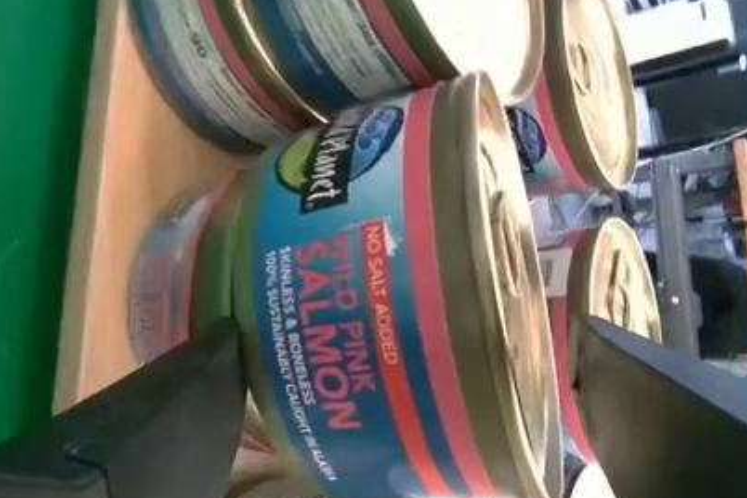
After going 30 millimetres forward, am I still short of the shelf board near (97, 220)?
Yes.
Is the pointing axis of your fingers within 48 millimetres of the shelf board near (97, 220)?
No.
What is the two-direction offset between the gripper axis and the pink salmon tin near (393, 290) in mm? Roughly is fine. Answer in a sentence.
Shift 5 millimetres left and 15 millimetres up.
